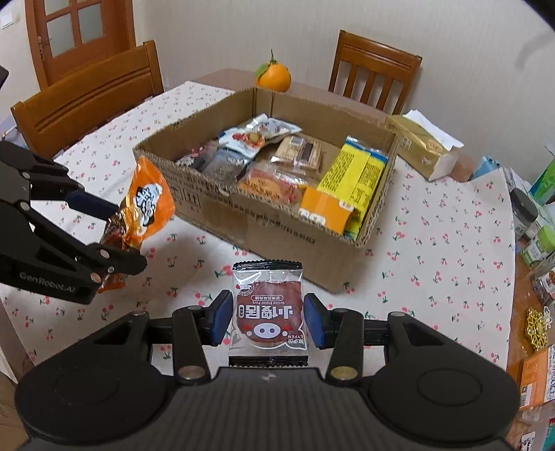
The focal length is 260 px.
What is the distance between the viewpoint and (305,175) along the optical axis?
0.305 metres

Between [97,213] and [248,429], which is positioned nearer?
[248,429]

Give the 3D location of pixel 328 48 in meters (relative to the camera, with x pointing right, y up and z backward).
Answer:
(0.291, 0.913, -0.978)

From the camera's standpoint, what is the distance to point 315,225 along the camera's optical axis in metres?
0.188

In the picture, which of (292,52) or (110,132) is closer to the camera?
(110,132)

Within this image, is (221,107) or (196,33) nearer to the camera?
(221,107)

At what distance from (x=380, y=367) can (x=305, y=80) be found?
1.354 meters

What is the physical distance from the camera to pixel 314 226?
188 mm

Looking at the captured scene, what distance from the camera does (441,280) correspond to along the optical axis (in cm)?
26.0

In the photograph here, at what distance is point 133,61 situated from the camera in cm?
45.6

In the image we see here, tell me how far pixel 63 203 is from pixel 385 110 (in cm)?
124.7

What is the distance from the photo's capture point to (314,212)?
0.237 meters

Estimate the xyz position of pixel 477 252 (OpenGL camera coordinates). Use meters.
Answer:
(0.313, -0.022, -0.293)

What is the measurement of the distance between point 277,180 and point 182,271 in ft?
0.461

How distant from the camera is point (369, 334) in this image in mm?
86

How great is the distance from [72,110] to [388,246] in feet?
2.151

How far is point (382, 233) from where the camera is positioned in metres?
0.296
